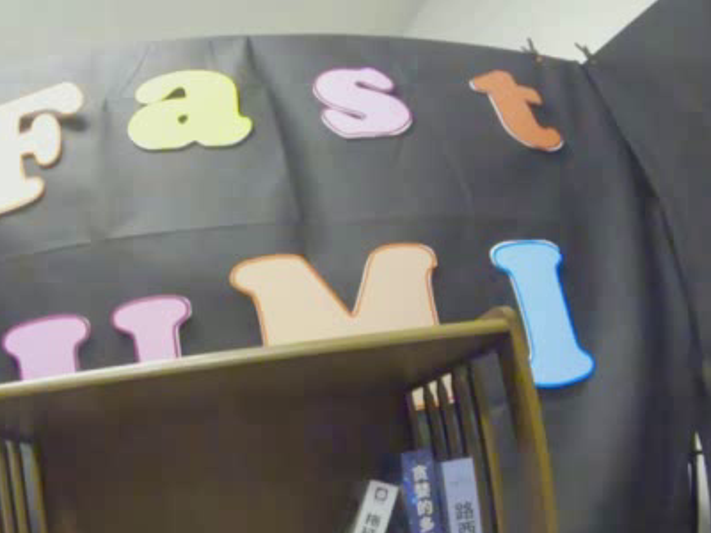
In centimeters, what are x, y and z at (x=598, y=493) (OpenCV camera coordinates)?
(45.3, 40.8, 90.0)

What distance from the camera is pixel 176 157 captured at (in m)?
1.002

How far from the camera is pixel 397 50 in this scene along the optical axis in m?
1.272

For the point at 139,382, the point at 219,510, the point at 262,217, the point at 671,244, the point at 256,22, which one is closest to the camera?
the point at 139,382

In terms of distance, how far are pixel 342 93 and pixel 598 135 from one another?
0.631 meters

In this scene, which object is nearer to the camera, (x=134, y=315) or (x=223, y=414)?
(x=223, y=414)

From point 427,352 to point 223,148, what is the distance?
0.642 meters

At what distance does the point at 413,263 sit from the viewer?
97.1 cm

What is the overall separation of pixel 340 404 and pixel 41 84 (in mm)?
959

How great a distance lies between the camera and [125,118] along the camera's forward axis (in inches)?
40.98

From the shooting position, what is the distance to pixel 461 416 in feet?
2.067

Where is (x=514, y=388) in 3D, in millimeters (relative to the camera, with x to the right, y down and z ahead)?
(150, 118, 518)

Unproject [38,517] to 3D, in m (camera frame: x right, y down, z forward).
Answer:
(-0.398, 0.353, 0.587)

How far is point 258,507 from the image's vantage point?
27.58 inches

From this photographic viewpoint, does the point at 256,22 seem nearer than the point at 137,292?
No

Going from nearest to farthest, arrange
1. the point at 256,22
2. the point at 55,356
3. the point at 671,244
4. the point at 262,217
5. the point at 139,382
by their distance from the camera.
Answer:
the point at 139,382 < the point at 55,356 < the point at 262,217 < the point at 671,244 < the point at 256,22

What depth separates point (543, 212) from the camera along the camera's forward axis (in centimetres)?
113.2

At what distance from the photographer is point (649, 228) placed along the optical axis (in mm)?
1220

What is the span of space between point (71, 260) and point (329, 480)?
573 mm

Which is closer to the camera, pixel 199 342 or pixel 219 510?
pixel 219 510

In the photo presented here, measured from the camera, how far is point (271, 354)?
47.3 centimetres

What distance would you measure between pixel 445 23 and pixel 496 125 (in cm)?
78.2

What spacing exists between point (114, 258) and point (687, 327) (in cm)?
114.8
